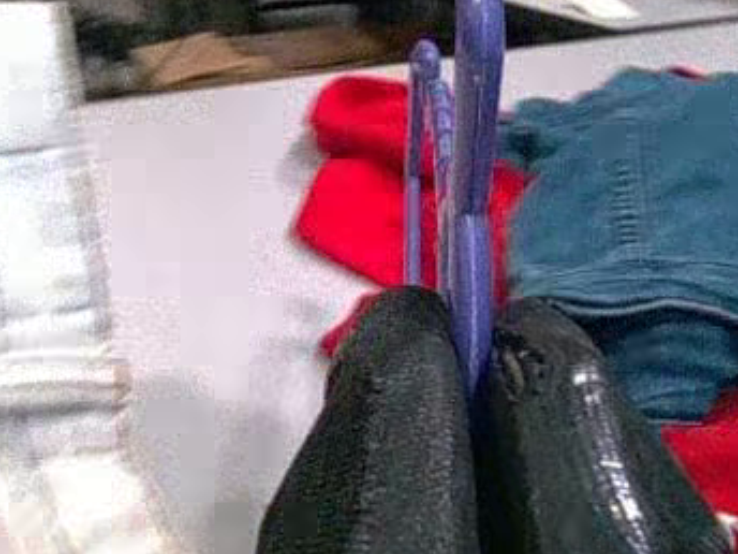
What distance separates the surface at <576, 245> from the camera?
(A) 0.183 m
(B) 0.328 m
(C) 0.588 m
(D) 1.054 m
B
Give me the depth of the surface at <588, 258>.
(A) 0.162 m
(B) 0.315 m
B
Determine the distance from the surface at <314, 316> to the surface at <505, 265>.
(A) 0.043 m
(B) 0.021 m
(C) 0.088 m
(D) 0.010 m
C
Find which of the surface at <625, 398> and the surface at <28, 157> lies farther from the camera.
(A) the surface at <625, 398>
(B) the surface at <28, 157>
B
